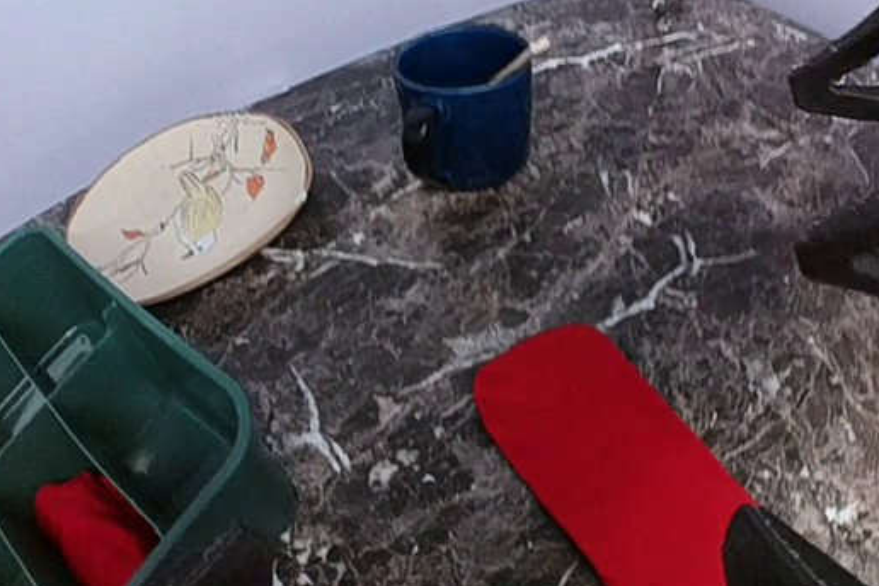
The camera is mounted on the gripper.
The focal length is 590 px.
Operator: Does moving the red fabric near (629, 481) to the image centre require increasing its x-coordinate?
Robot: No
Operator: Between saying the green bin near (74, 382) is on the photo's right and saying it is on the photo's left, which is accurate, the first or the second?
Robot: The second
